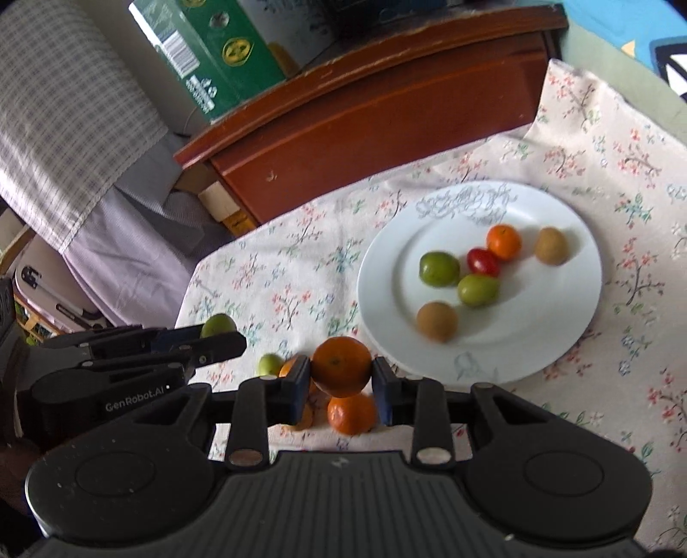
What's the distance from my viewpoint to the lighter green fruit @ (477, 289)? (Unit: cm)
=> That's 21 cm.
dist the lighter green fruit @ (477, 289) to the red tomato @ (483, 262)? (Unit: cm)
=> It comes to 3 cm.
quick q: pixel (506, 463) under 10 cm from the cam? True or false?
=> true
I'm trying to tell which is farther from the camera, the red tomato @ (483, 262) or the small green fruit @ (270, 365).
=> I think the small green fruit.
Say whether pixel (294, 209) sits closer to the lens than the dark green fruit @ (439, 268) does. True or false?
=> false
